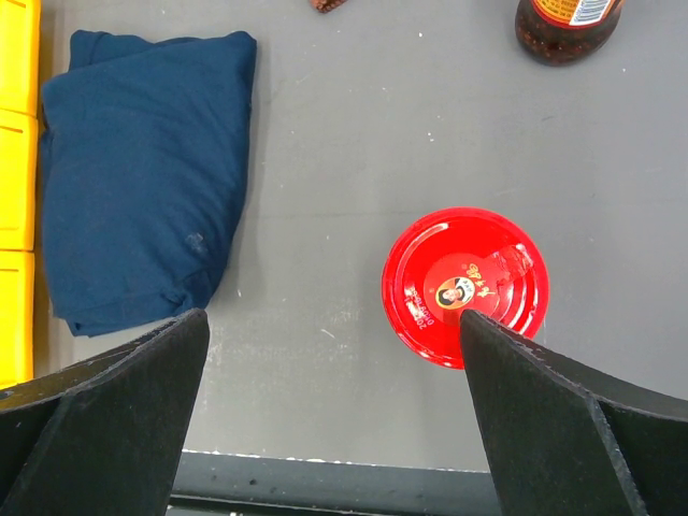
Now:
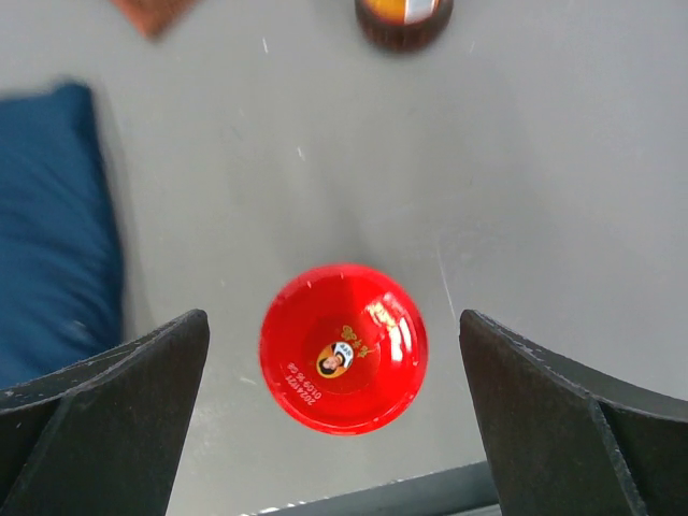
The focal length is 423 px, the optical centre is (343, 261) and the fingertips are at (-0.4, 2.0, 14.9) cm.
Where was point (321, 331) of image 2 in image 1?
[448, 265]
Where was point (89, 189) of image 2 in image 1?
[236, 127]
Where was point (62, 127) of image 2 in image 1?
[227, 69]
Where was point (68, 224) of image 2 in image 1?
[211, 152]
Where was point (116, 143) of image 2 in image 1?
[266, 95]
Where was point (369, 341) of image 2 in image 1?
[492, 283]
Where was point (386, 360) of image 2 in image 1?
[504, 304]
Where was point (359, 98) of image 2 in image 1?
[498, 96]
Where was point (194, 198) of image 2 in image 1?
[321, 155]
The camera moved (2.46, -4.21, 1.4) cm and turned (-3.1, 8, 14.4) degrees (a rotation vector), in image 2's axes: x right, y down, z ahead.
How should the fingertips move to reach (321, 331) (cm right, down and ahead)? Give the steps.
Match in image 1: (448, 265)
Lens distortion: small
Corrected for the turn = (448, 265) rotated by (3.1, -8, -14.4) degrees = (383, 224)
Parallax in y = 224 - 331 = -107 px
Pixels from centre = 224 - 261 = -37 px
Depth = (focal length * move down - pixels from centre * move ahead) / parallax = (423 * (-4.21) - (-37) * 1.4) / (-107) = (-1780.83 - (-51.8)) / (-107) = -1729.03 / (-107) = 16.2 cm
Right of the camera = (x - centre x) * depth / focal length = (321 - 343) * 16.2 / 423 = -0.8 cm
Down from the camera = (y - centre y) * depth / focal length = (331 - 261) * 16.2 / 423 = 2.7 cm
From the fingertips = (right, down, depth) - fingertips = (-0.8, 2.7, 16.2) - (-0.4, 2.0, 14.9) = (-0.4, 0.7, 1.3) cm
Between the fingers? maybe
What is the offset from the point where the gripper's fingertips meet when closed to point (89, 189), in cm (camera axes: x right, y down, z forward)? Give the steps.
Match in image 1: (236, 127)
Lens distortion: small
Corrected for the turn = (236, 127) rotated by (3.1, -8, -14.4) degrees = (133, 135)
Parallax in y = 135 - 189 = -54 px
Pixels from centre = 135 - 261 = -126 px
Depth = (focal length * move down - pixels from centre * move ahead) / parallax = (423 * (-4.21) - (-126) * 1.4) / (-54) = (-1780.83 - (-176.4)) / (-54) = -1604.43 / (-54) = 29.7 cm
Right of the camera: about -18.1 cm
Down from the camera: about -5.1 cm
From the fingertips = (right, down, depth) - fingertips = (-18.1, -5.1, 29.7) - (-0.4, 2.0, 14.9) = (-17.7, -7.1, 14.8) cm
Between the fingers? no
